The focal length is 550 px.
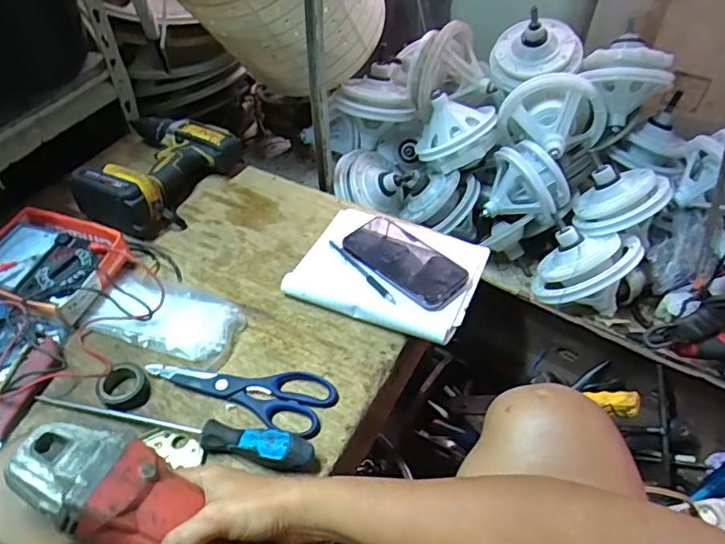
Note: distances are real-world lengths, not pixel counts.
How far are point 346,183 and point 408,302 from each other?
1.035ft

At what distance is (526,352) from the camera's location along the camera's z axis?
85.9cm

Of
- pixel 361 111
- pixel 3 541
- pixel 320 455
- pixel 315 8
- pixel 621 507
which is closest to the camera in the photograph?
pixel 621 507

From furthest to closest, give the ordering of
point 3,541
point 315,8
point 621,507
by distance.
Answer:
1. point 315,8
2. point 3,541
3. point 621,507

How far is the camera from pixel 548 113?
86.5cm

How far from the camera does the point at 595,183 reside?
2.853ft

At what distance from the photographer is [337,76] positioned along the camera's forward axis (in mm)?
942

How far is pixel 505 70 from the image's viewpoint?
0.910 meters

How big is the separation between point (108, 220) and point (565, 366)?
694mm

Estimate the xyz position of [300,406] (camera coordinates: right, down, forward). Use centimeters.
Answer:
(-6.6, 14.2, 58.5)

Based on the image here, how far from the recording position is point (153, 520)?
0.389 m

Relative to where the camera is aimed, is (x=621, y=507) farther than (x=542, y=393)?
No

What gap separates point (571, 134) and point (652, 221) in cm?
18.5

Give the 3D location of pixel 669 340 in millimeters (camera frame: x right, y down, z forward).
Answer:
(421, 94, 761)

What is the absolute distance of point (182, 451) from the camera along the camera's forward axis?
0.551m

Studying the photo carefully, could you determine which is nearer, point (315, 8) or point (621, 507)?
point (621, 507)

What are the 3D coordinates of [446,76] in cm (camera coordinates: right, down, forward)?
(14.0, -32.4, 92.2)

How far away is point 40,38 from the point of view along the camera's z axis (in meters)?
0.846

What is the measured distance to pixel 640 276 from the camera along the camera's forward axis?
0.850 m

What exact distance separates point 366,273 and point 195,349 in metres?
0.225

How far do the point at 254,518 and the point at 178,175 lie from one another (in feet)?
1.821

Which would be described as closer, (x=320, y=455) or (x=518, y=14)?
(x=320, y=455)

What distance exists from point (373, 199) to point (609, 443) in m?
0.589
